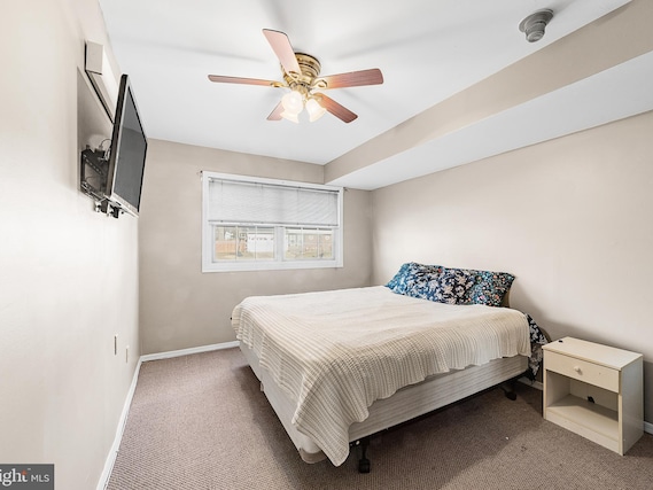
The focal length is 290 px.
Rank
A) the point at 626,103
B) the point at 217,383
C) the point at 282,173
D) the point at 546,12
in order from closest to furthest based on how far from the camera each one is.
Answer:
the point at 546,12, the point at 626,103, the point at 217,383, the point at 282,173

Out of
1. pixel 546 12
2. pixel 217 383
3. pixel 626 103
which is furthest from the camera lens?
pixel 217 383

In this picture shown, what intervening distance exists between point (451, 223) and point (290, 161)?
89.8 inches

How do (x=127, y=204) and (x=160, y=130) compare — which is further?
(x=160, y=130)

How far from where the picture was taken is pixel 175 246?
3422mm

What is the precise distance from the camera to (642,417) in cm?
178

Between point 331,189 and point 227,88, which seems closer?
point 227,88

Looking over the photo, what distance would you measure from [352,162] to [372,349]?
8.32 feet

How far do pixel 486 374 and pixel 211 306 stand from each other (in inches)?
117

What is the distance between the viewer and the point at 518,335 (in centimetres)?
220

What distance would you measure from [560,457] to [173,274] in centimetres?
371

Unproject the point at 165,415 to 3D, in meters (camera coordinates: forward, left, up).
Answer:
(2.21, 1.18, -1.27)

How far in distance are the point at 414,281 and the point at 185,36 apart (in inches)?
112

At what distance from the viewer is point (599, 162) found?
6.82 ft

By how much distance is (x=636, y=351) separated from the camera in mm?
1888

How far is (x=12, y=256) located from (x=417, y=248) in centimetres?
364

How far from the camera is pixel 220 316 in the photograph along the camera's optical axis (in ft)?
11.9

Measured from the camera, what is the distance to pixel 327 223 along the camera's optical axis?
438 cm

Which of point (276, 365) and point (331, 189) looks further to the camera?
point (331, 189)

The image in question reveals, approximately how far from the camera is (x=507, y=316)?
225 centimetres

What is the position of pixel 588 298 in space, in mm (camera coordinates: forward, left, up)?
(2147, -2048, -423)

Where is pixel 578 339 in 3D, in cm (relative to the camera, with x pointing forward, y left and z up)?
(219, -201, -75)

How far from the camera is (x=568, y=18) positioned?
1.47 m
